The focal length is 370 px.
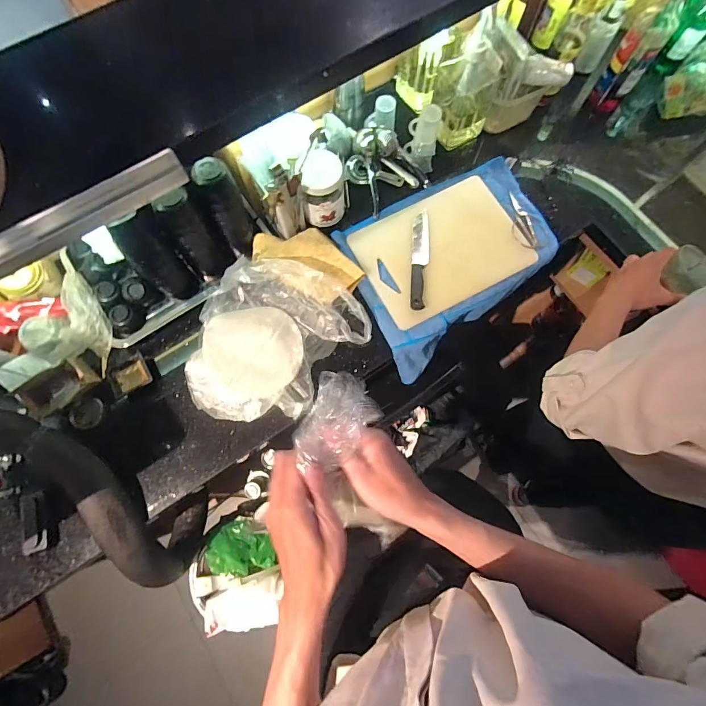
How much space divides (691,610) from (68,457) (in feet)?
2.919

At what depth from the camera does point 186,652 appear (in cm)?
142.4

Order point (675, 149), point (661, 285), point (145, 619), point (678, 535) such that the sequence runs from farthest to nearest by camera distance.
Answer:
point (145, 619) > point (678, 535) > point (675, 149) > point (661, 285)

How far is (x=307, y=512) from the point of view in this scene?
13.80 inches

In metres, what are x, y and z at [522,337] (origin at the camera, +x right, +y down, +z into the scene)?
(0.653, -0.058, 1.439)

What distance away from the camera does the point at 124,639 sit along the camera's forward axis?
1.354 metres

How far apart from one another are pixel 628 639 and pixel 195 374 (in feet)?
2.334

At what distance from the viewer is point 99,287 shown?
0.734 meters

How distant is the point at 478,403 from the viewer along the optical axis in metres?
1.492

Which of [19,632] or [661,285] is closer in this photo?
[661,285]

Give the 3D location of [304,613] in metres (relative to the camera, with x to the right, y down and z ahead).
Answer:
(-0.043, 0.235, 0.339)

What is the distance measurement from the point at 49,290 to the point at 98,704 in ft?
4.733

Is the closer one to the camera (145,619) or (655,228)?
(655,228)

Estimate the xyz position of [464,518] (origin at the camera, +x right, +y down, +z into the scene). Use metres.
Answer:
(0.108, 0.160, 0.362)

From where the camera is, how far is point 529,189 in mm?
881

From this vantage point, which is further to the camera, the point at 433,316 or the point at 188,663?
the point at 188,663

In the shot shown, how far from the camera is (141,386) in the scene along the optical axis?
0.732m

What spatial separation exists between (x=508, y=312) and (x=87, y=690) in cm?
199.1

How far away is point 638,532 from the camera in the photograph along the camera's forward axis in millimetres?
1201

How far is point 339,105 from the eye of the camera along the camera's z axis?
850 mm

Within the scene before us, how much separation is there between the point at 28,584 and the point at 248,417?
1.520ft

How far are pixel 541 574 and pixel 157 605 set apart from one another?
160.5 cm

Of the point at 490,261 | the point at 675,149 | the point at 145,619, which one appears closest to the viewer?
the point at 490,261
